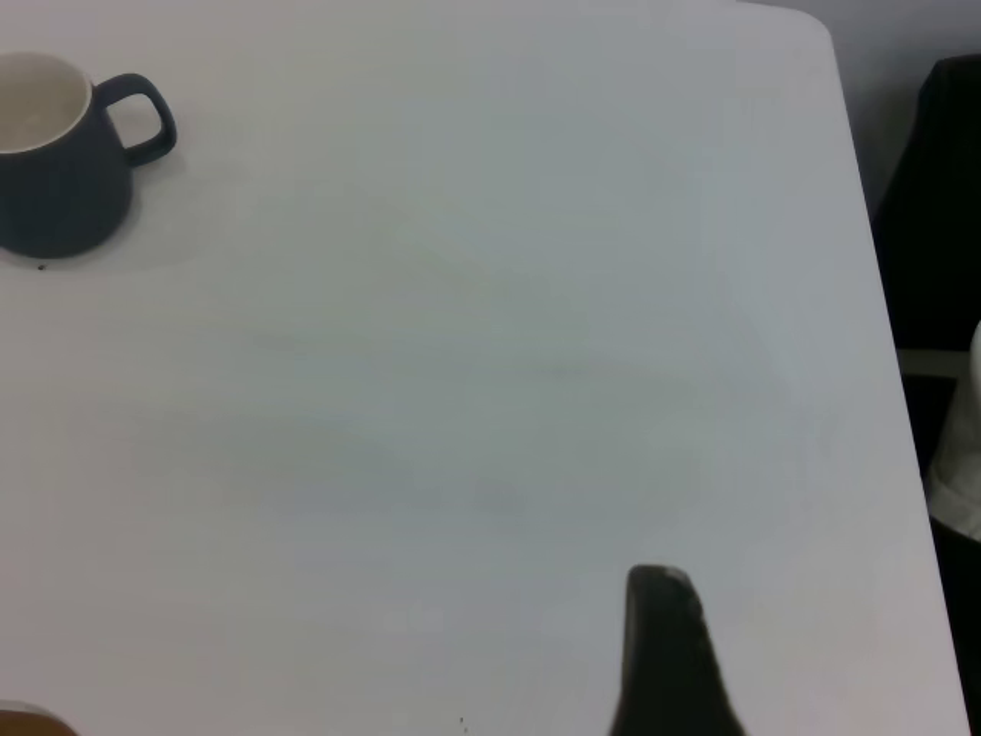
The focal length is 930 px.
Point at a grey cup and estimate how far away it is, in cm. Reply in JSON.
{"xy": [63, 155], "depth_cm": 48.5}
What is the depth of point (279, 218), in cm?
57.0
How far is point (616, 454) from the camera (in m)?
0.51
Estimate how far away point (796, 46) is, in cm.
69.3
